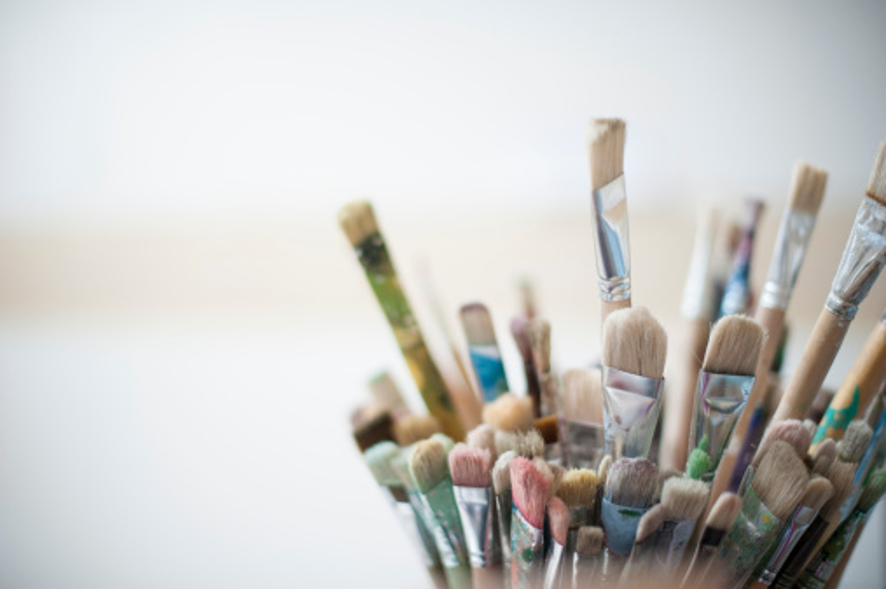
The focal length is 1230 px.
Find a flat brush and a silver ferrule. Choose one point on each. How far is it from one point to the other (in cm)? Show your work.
Flat brush: at (399, 311), depth ≈ 70.2 cm
Silver ferrule: at (612, 240), depth ≈ 61.8 cm
Offset in the image plane ≈ 11.6 cm
Depth offset = 70.2 - 61.8 = 8.4 cm
Distance = √(offset in the image plane² + depth offset²) = √(11.6² + 8.4²) = 14.3 cm
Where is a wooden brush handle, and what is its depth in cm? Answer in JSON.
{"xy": [813, 366], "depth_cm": 63.5}
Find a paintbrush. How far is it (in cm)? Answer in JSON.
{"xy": [692, 346], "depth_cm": 71.2}
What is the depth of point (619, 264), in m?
0.619
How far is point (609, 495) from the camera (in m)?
0.599
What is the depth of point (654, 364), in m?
0.592
